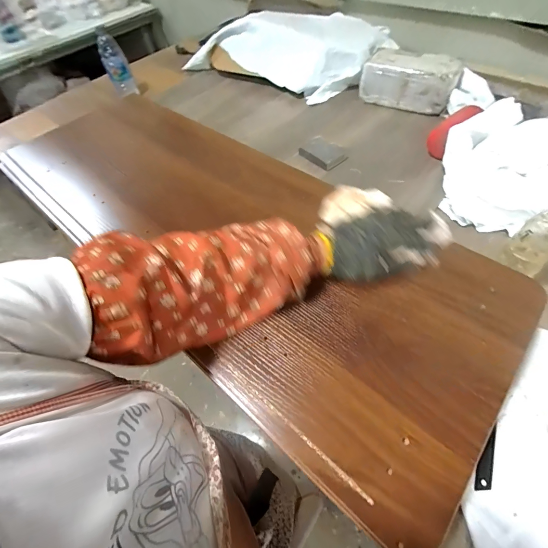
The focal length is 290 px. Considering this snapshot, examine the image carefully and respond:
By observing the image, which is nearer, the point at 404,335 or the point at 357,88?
the point at 404,335

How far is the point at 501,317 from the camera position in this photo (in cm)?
35.0

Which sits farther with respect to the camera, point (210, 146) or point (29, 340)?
point (210, 146)

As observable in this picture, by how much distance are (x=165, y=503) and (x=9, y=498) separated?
0.10 metres

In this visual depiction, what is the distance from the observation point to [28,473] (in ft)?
0.52

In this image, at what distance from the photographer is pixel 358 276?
380 millimetres

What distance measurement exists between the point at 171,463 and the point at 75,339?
121 millimetres

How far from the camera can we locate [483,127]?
0.59 m

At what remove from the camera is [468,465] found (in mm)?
271

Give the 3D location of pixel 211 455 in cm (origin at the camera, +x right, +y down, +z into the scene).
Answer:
(-5.8, 17.0, 27.5)

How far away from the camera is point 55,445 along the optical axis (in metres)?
0.17

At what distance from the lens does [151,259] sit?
267mm

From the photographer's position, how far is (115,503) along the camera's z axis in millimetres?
178

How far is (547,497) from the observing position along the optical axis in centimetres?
33.5

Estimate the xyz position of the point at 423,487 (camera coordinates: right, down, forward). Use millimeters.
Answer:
(133, 191, 263)

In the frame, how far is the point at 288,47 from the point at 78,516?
1.16m

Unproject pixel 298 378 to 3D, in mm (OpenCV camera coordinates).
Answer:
(27, 117, 328)

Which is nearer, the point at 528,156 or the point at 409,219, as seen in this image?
the point at 409,219

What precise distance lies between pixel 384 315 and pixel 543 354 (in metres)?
0.26

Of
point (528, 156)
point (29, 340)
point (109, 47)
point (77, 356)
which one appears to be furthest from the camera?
point (109, 47)

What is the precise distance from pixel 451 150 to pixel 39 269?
0.72 meters

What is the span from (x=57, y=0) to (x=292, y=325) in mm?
1851

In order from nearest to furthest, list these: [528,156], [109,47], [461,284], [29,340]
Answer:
[29,340] < [461,284] < [528,156] < [109,47]
